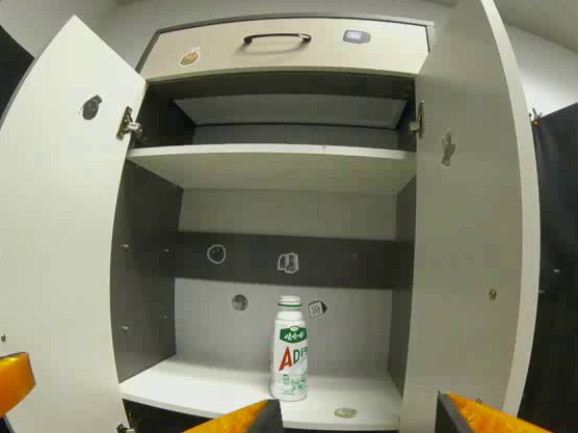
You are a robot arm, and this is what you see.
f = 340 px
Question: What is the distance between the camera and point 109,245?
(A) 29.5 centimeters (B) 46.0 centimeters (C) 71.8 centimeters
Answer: B

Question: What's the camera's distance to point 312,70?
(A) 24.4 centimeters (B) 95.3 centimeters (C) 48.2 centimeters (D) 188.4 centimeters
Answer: C

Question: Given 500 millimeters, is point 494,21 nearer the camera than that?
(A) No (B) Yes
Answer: B

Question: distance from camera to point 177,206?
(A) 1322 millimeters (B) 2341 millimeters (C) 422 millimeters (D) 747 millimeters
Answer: D

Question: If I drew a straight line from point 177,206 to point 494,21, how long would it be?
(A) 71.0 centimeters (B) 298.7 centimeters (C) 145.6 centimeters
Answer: A

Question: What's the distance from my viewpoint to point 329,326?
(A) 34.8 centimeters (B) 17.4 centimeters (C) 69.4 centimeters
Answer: C

